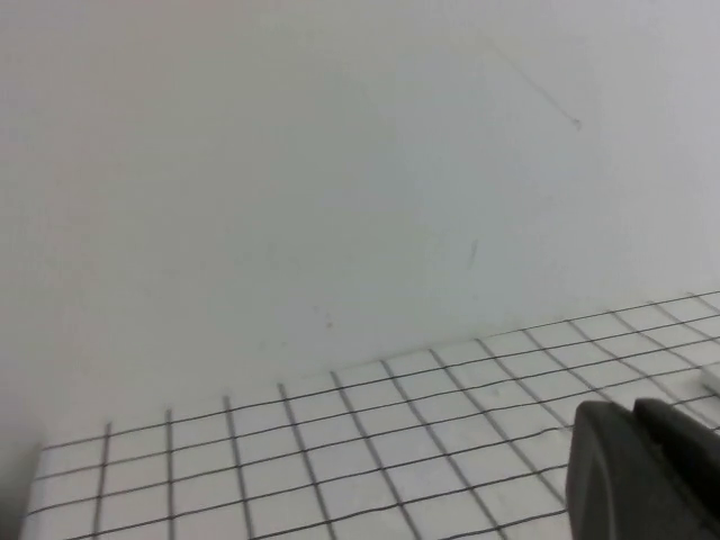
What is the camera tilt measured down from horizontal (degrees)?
Approximately 20 degrees
